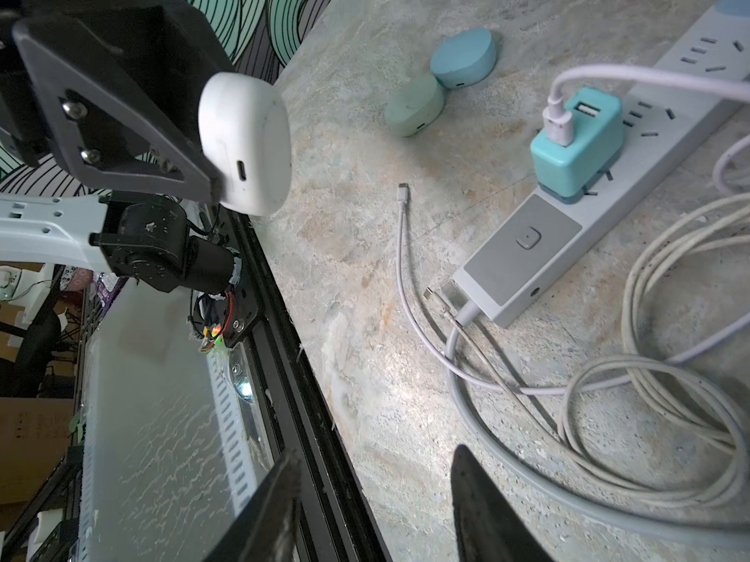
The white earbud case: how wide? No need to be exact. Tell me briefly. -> 4 cm
